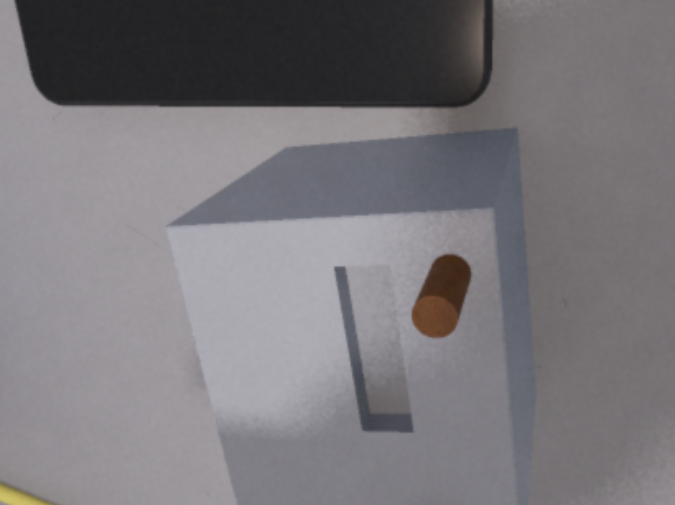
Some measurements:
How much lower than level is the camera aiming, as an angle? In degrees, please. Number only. 62
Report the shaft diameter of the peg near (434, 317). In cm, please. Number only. 1
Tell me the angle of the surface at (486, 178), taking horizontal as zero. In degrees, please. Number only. 90
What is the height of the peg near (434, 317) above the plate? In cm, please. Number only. 2
